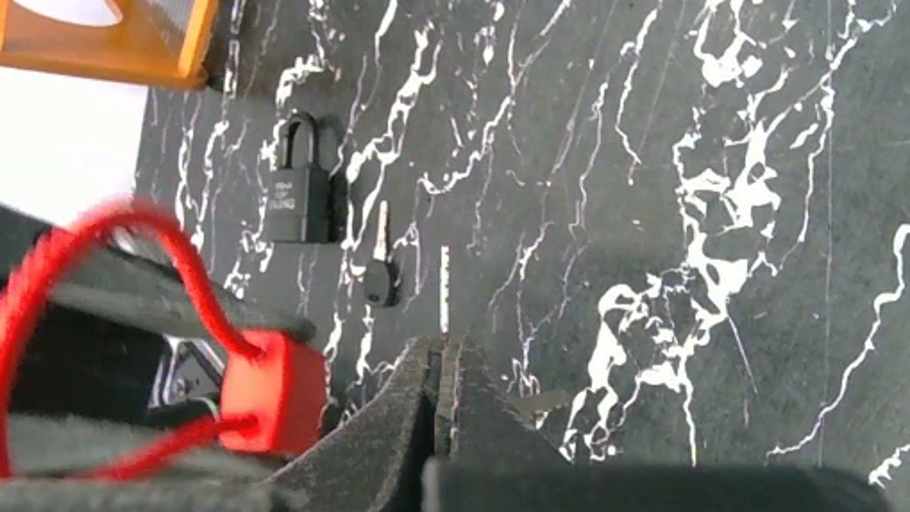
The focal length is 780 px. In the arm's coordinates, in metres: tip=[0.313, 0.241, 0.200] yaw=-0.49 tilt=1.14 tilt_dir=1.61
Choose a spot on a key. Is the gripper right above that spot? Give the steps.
Key: at (381, 276)
Spot straight below the gripper: (841, 322)
Gap right in the image ≈ -0.266 m
Gap up in the image ≈ 0.020 m
Image right, in the arm's axes = (cos(yaw), sin(yaw)) = (cos(-0.49), sin(-0.49)) = (0.882, -0.471)
Image up, in the arm's axes = (-sin(yaw), cos(yaw)) = (0.471, 0.882)
Move = gap right × image right + gap up × image up = -0.266 × (0.882, -0.471) + 0.020 × (0.471, 0.882) = (-0.225, 0.143) m
New position = tip + move = (0.313, 0.241) + (-0.225, 0.143) = (0.088, 0.384) m
Distance to move = √((-0.225)² + 0.143²) = 0.267 m
Lined up (within 0.02 m)? 0.267 ≥ 0.02, so no
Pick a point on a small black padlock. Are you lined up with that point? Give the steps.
Small black padlock: at (297, 204)
Spot straight below the gripper: (841, 322)
Gap right in the image ≈ -0.327 m
Gap up in the image ≈ 0.066 m
Image right, in the arm's axes = (cos(yaw), sin(yaw)) = (cos(-0.49), sin(-0.49)) = (0.882, -0.471)
Image up, in the arm's axes = (-sin(yaw), cos(yaw)) = (0.471, 0.882)
Move = gap right × image right + gap up × image up = -0.327 × (0.882, -0.471) + 0.066 × (0.471, 0.882) = (-0.257, 0.212) m
New position = tip + move = (0.313, 0.241) + (-0.257, 0.212) = (0.056, 0.453) m
Distance to move = √((-0.257)² + 0.212²) = 0.333 m
Lined up (within 0.02 m)? 0.333 ≥ 0.02, so no
